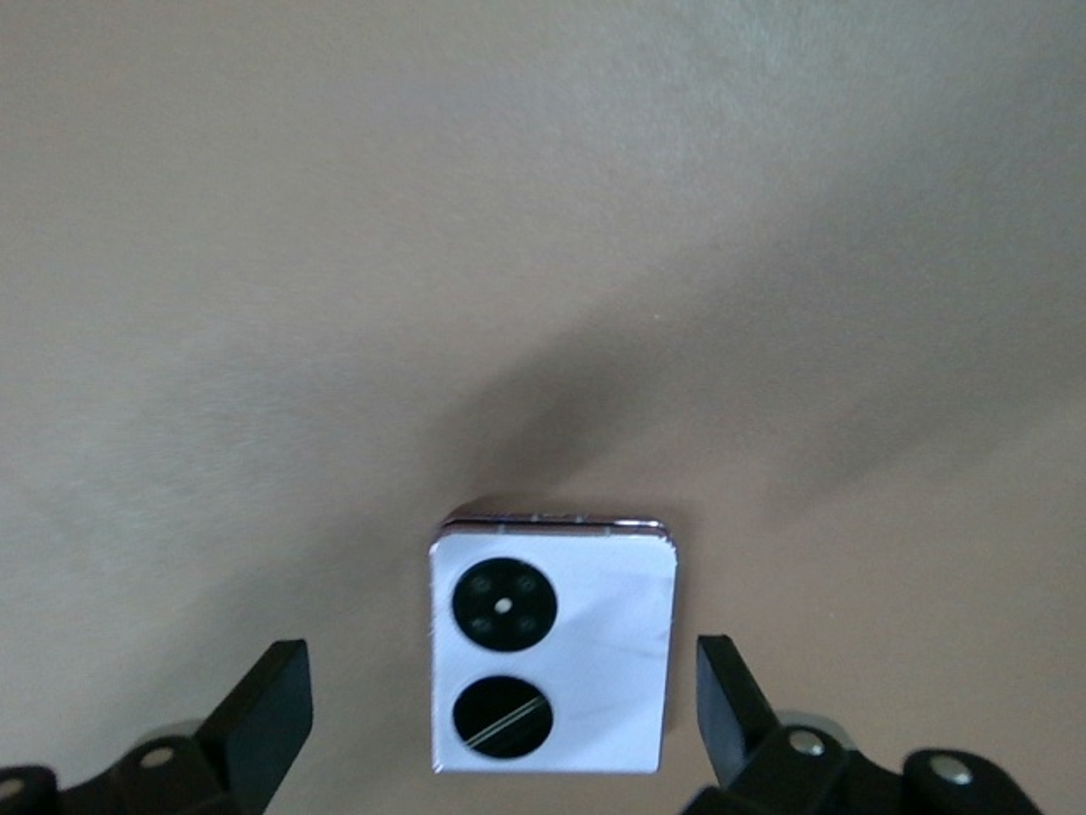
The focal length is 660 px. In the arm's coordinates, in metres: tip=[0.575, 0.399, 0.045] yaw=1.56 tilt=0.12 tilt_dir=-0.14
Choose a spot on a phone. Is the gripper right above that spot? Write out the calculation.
Phone: at (552, 603)
Going straight down, the gripper lands at: (510, 593)
Error right in the image: about 0.012 m
Error up in the image: about -0.004 m
Image right, in the arm's axes = (cos(yaw), sin(yaw)) = (cos(1.56), sin(1.56)) = (0.011, 1.000)
Image up, in the arm's axes = (-sin(yaw), cos(yaw)) = (-1.000, 0.011)
Move = error right * image right + error up * image up = 0.012 * (0.011, 1.000) + (-0.004) * (-1.000, 0.011) = (0.004, 0.012) m
Target = tip + move = (0.575, 0.399) + (0.004, 0.012) = (0.579, 0.411) m
Distance to move = sqrt(0.004^2 + 0.012^2) = 0.013 m
Lined up (within 0.02 m)? 0.013 < 0.02, so yes
